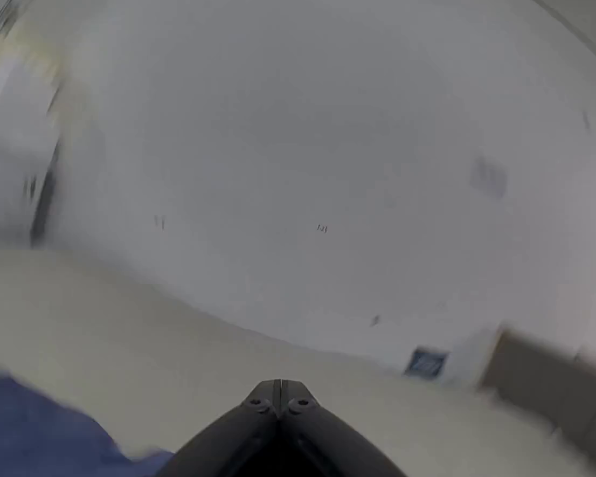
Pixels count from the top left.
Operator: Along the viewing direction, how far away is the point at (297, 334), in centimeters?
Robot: Seen from the camera, the point at (297, 334) lies at a depth of 120.7 cm.
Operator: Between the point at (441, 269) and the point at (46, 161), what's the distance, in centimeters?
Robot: The actual distance between the point at (441, 269) and the point at (46, 161) is close to 182.0 cm.
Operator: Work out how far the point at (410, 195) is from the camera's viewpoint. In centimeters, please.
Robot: In camera coordinates, the point at (410, 195) has a depth of 121.5 cm.
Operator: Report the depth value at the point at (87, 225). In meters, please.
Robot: The point at (87, 225) is at a depth of 1.223 m.
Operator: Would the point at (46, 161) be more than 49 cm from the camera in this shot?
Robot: Yes
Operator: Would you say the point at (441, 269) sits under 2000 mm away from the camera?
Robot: Yes
